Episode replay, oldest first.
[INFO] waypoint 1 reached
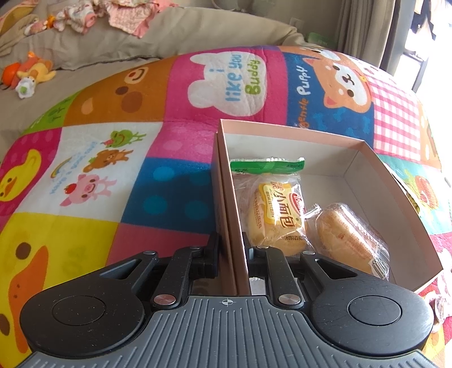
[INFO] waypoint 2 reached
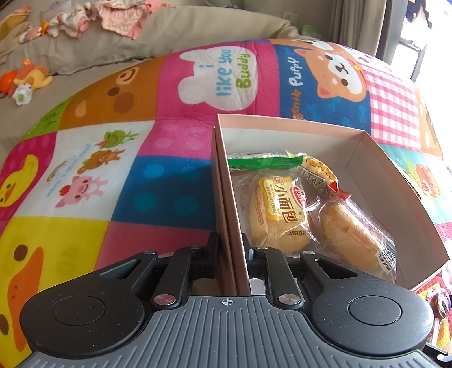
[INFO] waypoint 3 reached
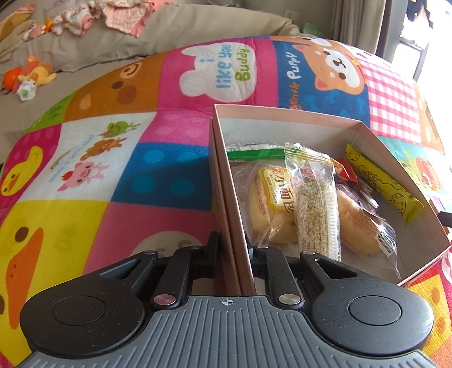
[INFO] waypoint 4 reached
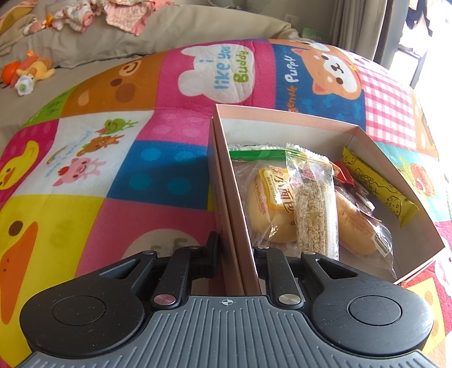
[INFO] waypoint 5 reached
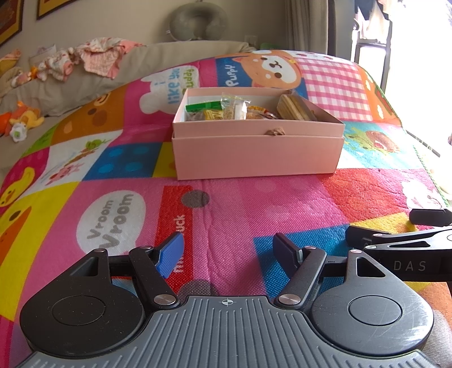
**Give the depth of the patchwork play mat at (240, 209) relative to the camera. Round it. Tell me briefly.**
Somewhere near 0.20 m.

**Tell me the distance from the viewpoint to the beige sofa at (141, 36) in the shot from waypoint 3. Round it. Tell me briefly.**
0.76 m or so.

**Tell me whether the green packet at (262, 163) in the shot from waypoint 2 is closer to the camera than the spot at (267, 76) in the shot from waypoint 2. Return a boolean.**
True

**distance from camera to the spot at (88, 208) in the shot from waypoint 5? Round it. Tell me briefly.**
Estimated at 0.19 m.

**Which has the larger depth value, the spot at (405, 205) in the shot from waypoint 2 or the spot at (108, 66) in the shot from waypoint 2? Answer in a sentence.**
The spot at (108, 66) in the shot from waypoint 2 is further.

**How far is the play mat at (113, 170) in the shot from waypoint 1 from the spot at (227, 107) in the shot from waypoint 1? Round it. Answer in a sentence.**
I get 0.20 m.

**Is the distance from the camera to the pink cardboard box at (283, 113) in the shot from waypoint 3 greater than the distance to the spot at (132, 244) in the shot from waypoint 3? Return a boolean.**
True

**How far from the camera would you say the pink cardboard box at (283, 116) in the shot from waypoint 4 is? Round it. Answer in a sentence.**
The pink cardboard box at (283, 116) in the shot from waypoint 4 sits about 0.20 m away.

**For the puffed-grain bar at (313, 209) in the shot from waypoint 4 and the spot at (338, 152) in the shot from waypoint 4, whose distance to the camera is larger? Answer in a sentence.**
The spot at (338, 152) in the shot from waypoint 4 is more distant.

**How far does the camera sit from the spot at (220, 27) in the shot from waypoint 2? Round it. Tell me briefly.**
Close to 0.74 m.

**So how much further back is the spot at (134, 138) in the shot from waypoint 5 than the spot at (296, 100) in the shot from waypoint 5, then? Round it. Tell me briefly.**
Close to 0.04 m.

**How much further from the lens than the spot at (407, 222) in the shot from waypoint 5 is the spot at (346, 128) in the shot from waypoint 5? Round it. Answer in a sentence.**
My estimate is 0.22 m.

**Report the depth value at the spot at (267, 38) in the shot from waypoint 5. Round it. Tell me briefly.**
Close to 1.04 m.

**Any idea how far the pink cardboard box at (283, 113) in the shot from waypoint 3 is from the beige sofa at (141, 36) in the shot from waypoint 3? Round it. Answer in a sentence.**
That's roughly 0.95 m.

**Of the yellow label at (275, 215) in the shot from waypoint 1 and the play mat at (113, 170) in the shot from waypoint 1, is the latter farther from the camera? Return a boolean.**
True

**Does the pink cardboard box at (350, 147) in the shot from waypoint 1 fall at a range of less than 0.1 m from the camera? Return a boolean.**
False

